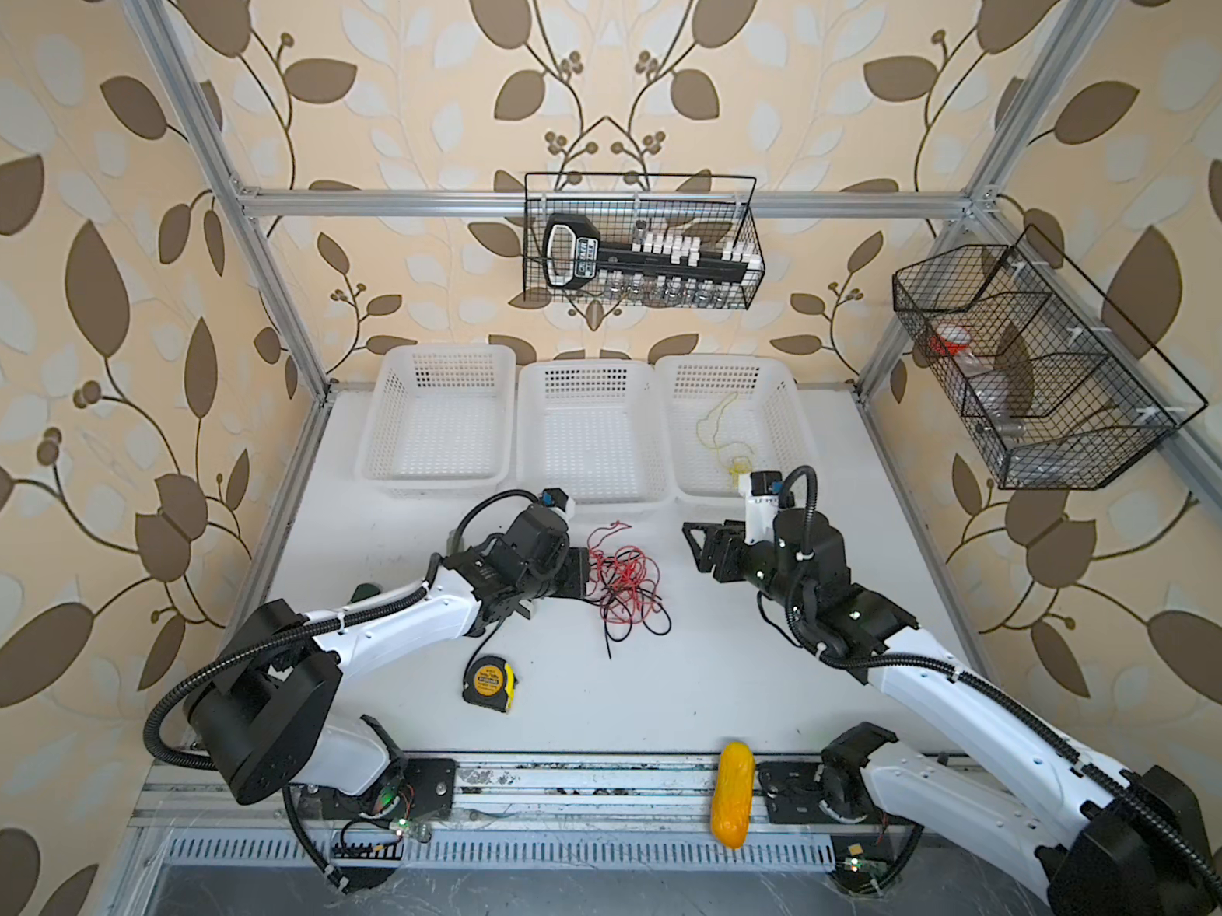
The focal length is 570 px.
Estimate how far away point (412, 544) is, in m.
0.99
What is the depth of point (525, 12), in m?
0.75
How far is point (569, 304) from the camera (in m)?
1.11
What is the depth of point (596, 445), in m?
1.13
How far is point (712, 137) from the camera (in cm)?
85.9
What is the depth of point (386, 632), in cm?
50.2
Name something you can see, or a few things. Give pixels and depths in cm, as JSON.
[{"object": "red white item in basket", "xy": [953, 338], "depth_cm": 81.9}, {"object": "yellow corn toy", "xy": [730, 805], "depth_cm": 70.7}, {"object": "side black wire basket", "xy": [1057, 390], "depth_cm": 73.7}, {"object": "back black wire basket", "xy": [636, 241], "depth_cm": 83.1}, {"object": "black socket tool set", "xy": [668, 267], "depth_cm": 83.7}, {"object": "yellow black tape measure", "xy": [490, 683], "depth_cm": 81.6}]
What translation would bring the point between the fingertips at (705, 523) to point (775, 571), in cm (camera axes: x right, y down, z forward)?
3.3, 3.1, -17.0
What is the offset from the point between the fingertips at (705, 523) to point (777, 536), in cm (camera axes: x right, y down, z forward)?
2.4, -1.4, -20.1
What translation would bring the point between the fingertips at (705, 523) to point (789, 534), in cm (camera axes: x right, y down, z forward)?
3.6, -1.6, -20.3
